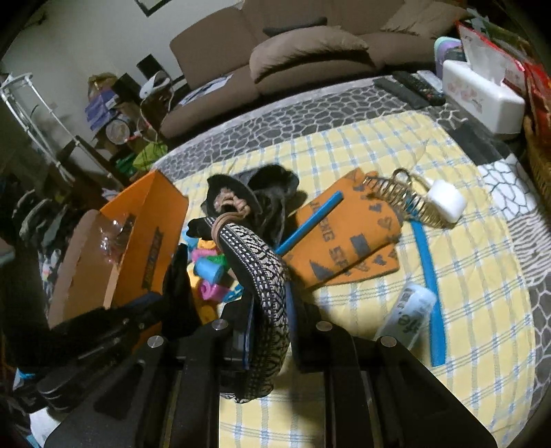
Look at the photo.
The z-distance from the camera to the spot at pixel (120, 188) is 1140 millimetres.
The z-distance from the camera to the spot at pixel (403, 106) is 295 millimetres.
The z-distance from the camera to the spot at pixel (256, 218) is 164 millimetres.
The z-distance from the camera to the spot at pixel (116, 107) is 1159 millimetres.
